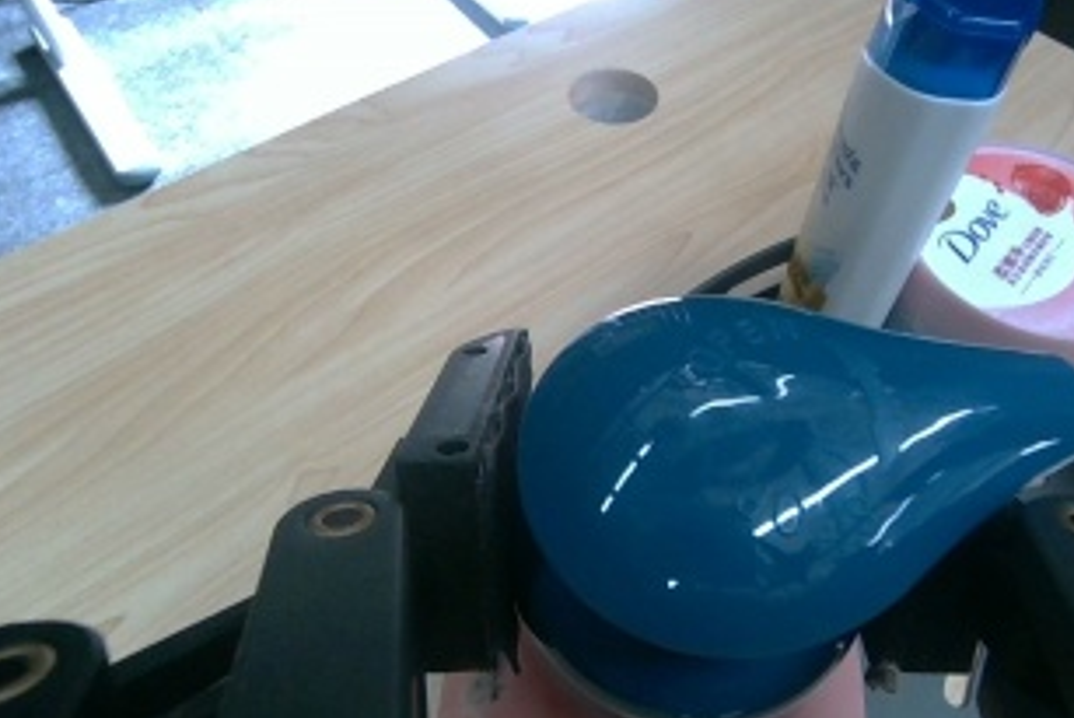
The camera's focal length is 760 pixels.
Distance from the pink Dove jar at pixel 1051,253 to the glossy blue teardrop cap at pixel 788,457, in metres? 0.240
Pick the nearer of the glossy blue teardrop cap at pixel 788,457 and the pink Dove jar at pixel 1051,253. glossy blue teardrop cap
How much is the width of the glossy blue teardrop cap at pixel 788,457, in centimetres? 4.5
